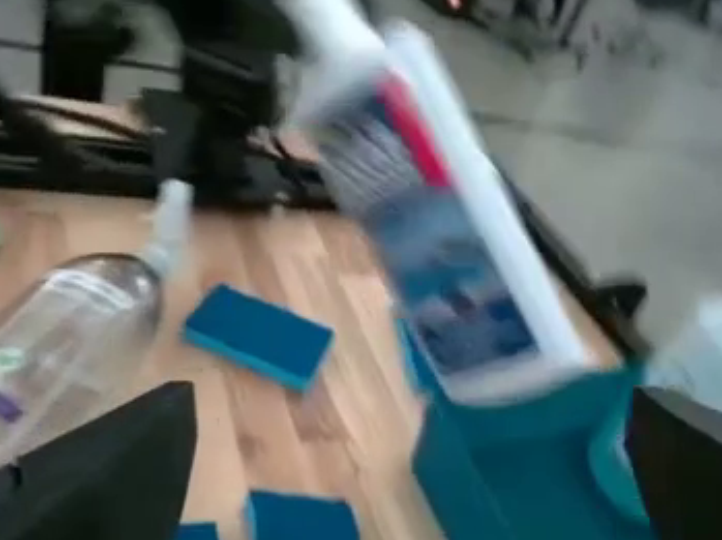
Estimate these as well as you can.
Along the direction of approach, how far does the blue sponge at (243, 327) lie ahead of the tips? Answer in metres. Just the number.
0.38
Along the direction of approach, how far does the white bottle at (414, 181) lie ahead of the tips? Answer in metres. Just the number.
0.16
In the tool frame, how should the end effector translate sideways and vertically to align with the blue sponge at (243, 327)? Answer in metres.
0.10 left; 0.15 down
